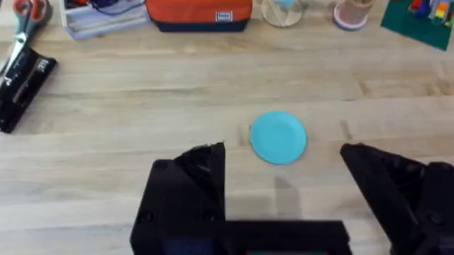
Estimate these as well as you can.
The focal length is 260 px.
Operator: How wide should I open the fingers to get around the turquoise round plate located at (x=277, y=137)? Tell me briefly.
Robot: roughly 11 cm
